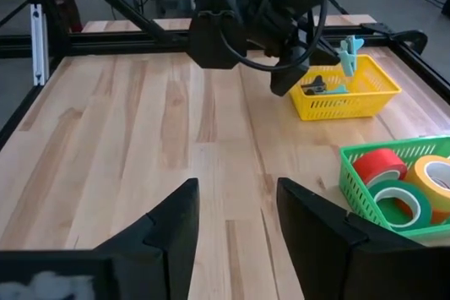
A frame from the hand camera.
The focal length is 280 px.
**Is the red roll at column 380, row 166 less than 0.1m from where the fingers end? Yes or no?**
no

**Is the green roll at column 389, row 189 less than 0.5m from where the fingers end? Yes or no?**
yes

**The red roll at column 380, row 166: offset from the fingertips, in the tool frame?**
right: 0.167m, then down: 0.070m, then forward: 0.177m

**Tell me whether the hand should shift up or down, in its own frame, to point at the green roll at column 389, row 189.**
down

